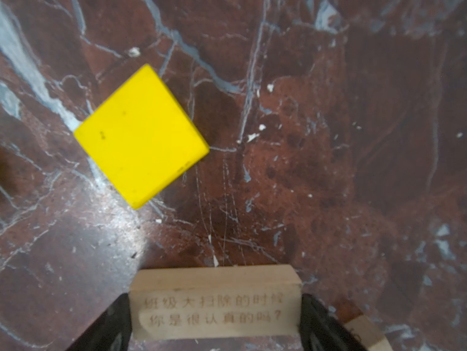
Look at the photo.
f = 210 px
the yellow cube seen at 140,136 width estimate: 1.2 in.
